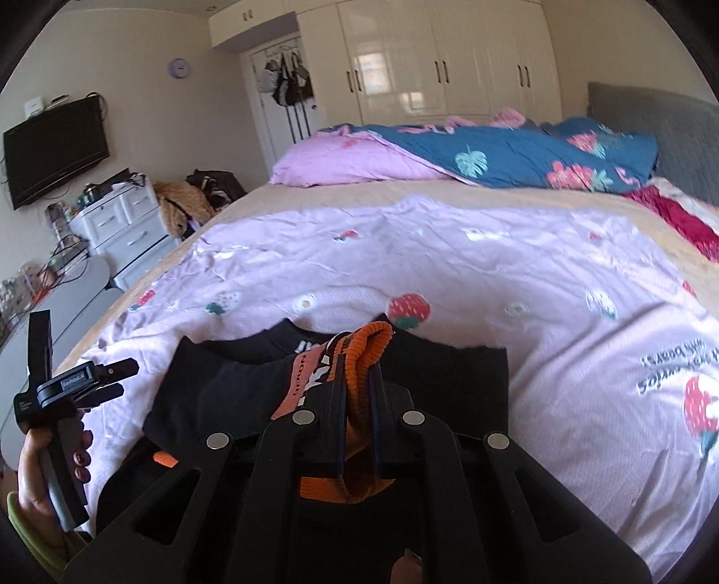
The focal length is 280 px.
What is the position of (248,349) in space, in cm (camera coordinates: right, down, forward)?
(-14.0, 6.9, 32.9)

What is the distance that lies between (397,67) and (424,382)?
8.609 ft

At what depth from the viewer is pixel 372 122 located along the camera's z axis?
2.196 meters

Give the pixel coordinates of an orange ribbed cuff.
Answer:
(366, 346)

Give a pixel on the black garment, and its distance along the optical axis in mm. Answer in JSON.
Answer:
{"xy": [449, 373], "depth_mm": 253}

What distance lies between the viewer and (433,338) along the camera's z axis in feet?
1.013

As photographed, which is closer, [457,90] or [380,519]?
[380,519]

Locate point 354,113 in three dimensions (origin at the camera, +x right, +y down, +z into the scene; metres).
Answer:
(-0.024, -1.680, 2.159)

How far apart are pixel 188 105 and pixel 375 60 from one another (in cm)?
175.4

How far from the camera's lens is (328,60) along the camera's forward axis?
6.012 feet

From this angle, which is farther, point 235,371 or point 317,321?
point 317,321

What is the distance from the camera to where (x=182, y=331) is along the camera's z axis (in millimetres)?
384

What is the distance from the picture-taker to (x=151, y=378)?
31.5cm

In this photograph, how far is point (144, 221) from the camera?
1236 millimetres

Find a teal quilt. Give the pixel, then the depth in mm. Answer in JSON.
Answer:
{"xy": [516, 152], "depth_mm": 707}

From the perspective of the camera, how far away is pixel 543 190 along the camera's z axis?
71.7 centimetres

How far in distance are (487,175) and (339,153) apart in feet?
1.995

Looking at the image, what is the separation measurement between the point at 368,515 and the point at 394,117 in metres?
2.683

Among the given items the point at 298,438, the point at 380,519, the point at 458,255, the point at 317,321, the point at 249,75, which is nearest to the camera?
the point at 298,438

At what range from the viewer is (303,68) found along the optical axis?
2310mm
